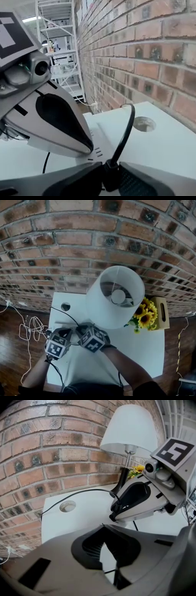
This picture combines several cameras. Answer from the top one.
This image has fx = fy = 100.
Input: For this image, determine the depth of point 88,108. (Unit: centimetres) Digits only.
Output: 174.4
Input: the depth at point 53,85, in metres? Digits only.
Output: 0.137
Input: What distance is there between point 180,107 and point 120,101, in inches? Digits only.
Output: 13.3
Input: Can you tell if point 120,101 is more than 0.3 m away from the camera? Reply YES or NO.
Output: YES
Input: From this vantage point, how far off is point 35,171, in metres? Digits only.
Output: 0.126
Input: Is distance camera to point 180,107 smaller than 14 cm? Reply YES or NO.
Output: NO
